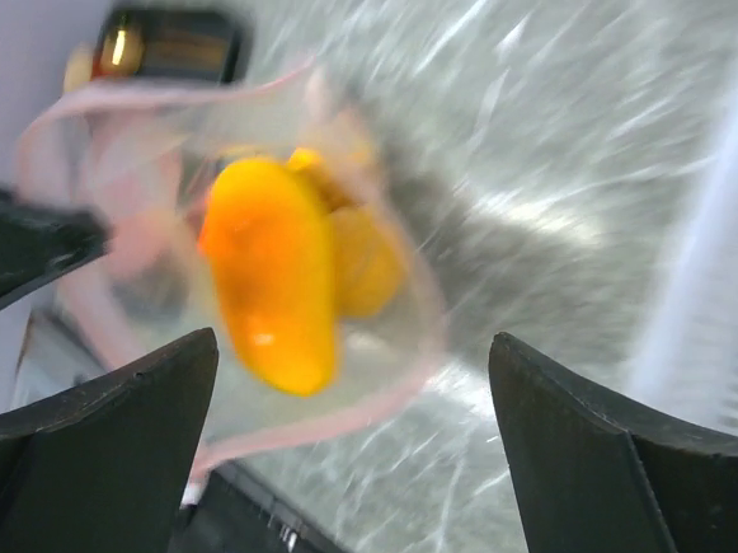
> What distance separates the surface at (648, 334) from the camera? In mm, please. Return JSON.
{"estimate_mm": 304}
> What distance is the surface at (649, 111) from the camera at? In mm, please. Return JSON.
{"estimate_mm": 311}
> Give a pixel on the mango, and its distance along the optical axis in mm. Return JSON.
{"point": [275, 281], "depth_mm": 224}
